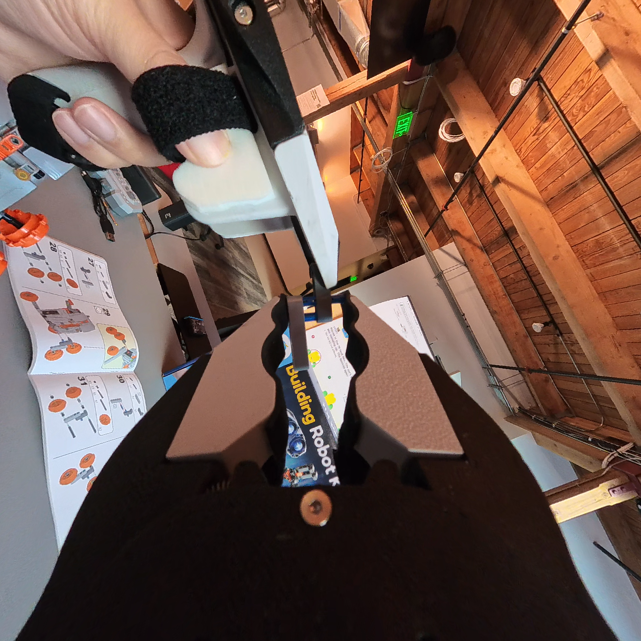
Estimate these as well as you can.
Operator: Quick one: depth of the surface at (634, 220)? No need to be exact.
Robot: 2.11 m.
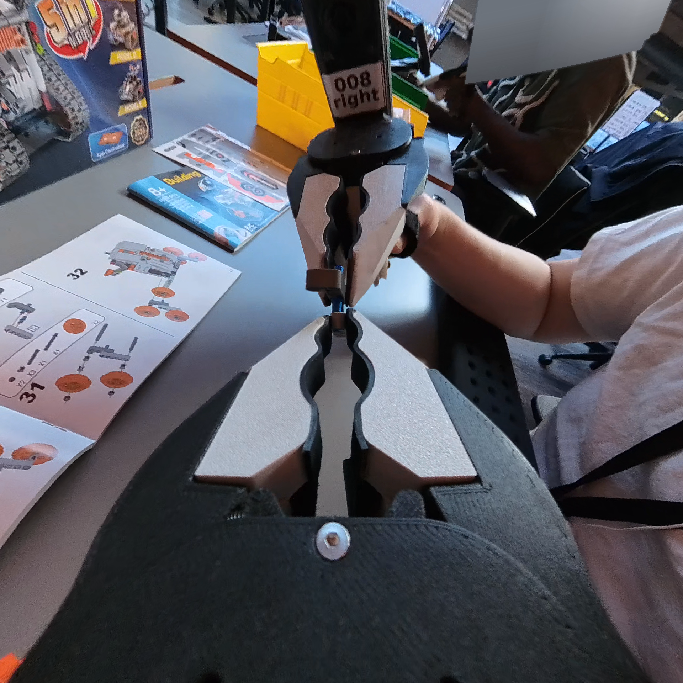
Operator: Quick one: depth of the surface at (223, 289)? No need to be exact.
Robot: 0.27 m.
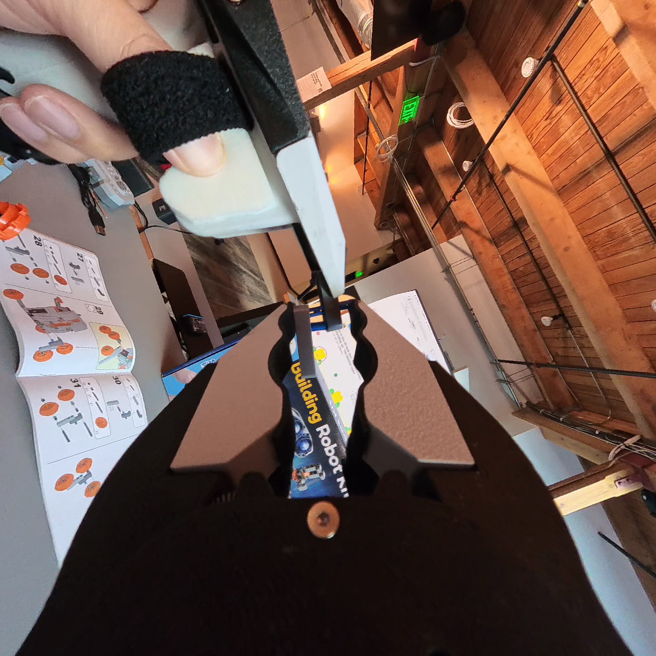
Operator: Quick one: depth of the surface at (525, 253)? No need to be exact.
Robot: 3.48 m.
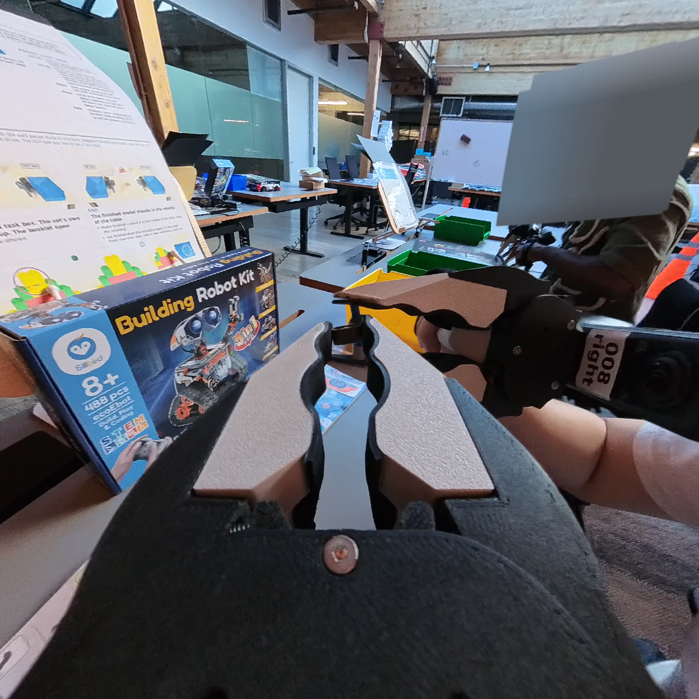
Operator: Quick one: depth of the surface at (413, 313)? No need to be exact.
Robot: 0.17 m.
